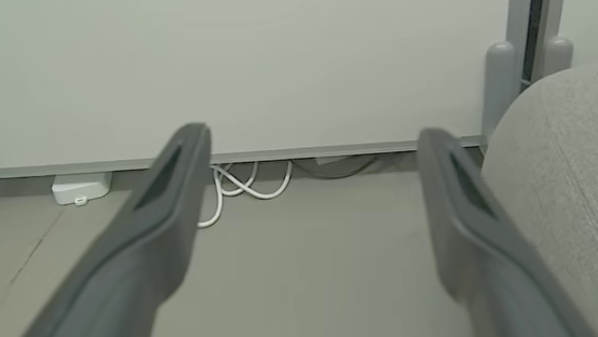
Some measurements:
> Quick one: depth of point (122, 59)? No need to be exact.
77 centimetres.
> Quick one: depth of point (228, 254)? No need to be exact.
81 centimetres.
> Quick one: depth of point (418, 96)? No need to be exact.
79 centimetres.
> Quick one: depth of point (367, 28)? No need to be exact.
72 centimetres.
